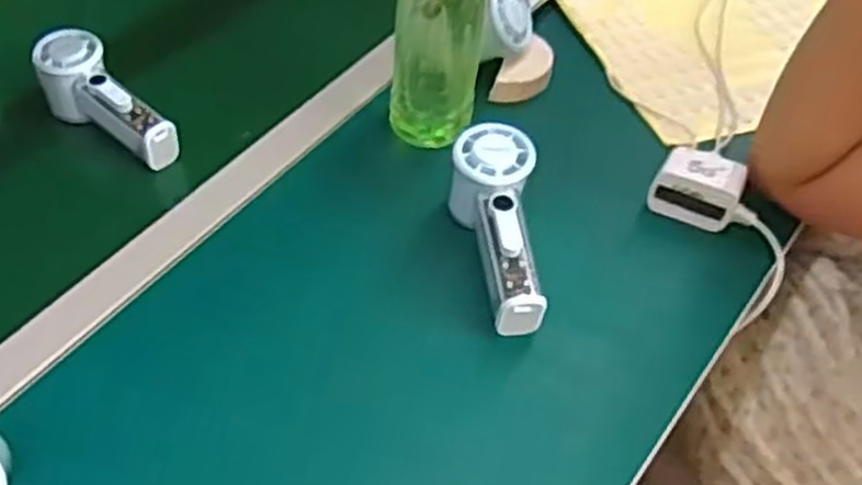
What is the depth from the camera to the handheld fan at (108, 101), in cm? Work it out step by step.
Edges: (43, 35), (162, 172)
Actual size parallel to the image plane ≈ 15.4 cm
Apparent size = √((162 − 43)² + (172 − 35)²) = 181 px
Focal length ≈ 820 px
Depth = focal length × actual size / apparent size = 820 × 15.4 / 181 = 69.8 cm
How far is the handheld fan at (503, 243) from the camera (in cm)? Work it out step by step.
Edges: (488, 122), (503, 336)
Actual size parallel to the image plane ≈ 15.3 cm
Apparent size = √((503 − 488)² + (336 − 122)²) = 215 px
Depth = focal length × actual size / apparent size = 820 × 15.3 / 215 = 58.4 cm
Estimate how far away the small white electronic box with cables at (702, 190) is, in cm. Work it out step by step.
Edges: (656, 173), (741, 202)
Actual size parallel to the image plane ≈ 6.6 cm
Apparent size = √((741 − 656)² + (202 − 173)²) = 90 px
Depth = focal length × actual size / apparent size = 820 × 6.6 / 90 = 60.1 cm
